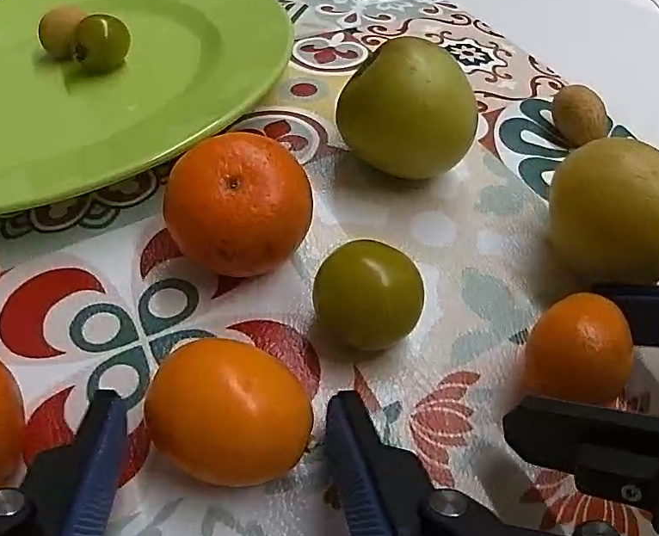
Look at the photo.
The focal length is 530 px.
In this image, the depth of point [284, 299] is roughly 15.4 cm.
The picture puts point [451, 527] at a depth of 7.3 cm.
Between point [615, 119] and point [653, 261], the one lying at greater depth is point [615, 119].
Of point [76, 218] and point [144, 353], the one with the larger depth is point [76, 218].
The distance from point [451, 527] to point [653, 261] is 10.6 cm.
The range from the camera to point [631, 504] is 9.1 cm.
